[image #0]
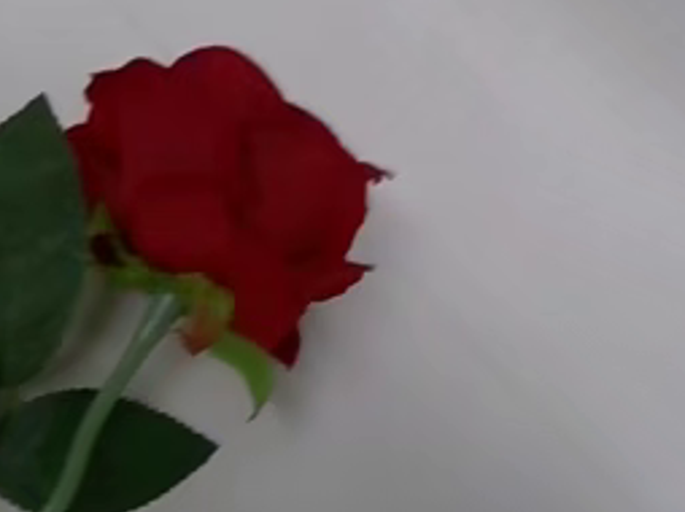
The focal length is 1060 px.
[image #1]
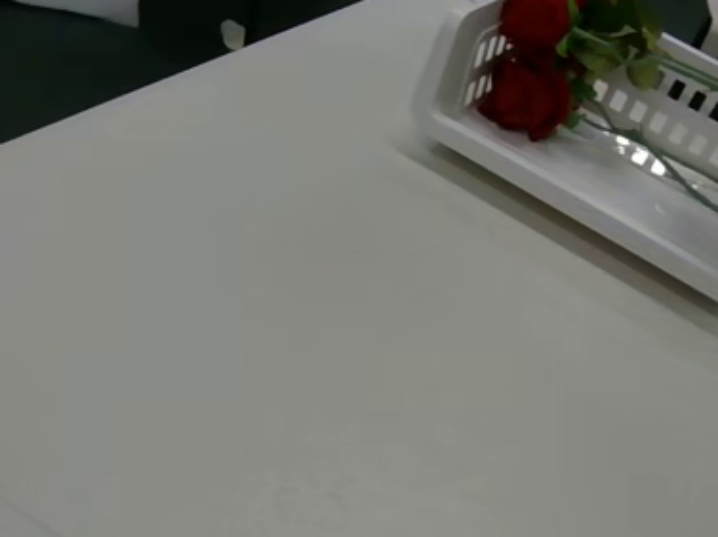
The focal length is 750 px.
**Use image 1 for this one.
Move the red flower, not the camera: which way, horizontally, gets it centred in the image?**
left

